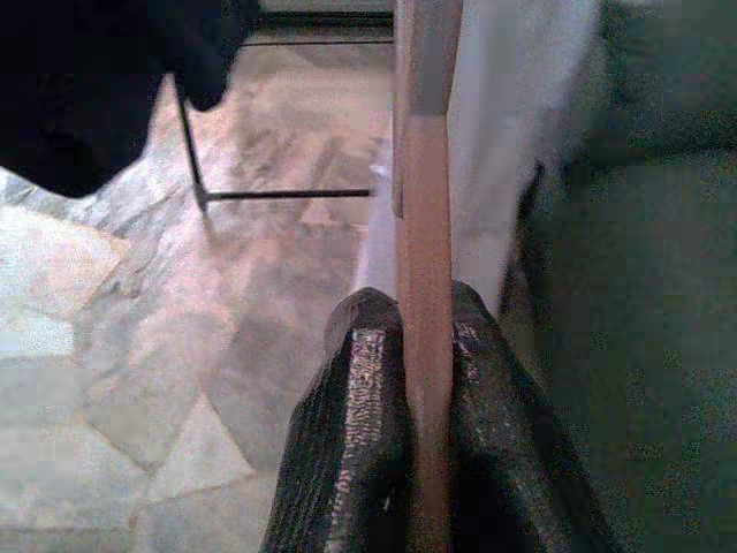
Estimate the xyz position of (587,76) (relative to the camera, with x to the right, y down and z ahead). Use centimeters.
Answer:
(25.0, -22.2, 53.6)

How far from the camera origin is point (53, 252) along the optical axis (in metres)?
0.96

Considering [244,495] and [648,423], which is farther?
[244,495]

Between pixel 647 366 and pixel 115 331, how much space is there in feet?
2.77

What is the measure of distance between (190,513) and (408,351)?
77.6 cm

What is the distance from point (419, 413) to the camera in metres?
0.06

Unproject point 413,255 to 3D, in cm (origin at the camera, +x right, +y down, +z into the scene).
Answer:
(0.6, -0.2, 6.9)

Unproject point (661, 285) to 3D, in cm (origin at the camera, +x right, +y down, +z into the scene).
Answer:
(28.2, 1.4, 45.2)

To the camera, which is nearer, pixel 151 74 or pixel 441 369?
pixel 441 369

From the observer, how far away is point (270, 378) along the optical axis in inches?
32.26

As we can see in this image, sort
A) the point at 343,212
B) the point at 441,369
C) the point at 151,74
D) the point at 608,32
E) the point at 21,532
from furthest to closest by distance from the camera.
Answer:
the point at 343,212, the point at 21,532, the point at 608,32, the point at 151,74, the point at 441,369

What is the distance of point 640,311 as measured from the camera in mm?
461

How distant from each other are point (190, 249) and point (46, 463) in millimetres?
442

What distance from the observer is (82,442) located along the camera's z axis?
755mm

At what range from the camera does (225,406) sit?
0.79 m

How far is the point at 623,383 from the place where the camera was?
18.37 inches

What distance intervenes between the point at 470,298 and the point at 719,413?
1.358 ft

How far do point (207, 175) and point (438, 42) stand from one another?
1107 millimetres

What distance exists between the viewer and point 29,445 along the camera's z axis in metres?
0.75

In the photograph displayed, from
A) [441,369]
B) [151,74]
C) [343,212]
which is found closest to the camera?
[441,369]

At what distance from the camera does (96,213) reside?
3.359 feet

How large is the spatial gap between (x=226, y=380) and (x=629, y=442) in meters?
0.62

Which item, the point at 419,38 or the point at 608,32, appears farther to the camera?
the point at 608,32
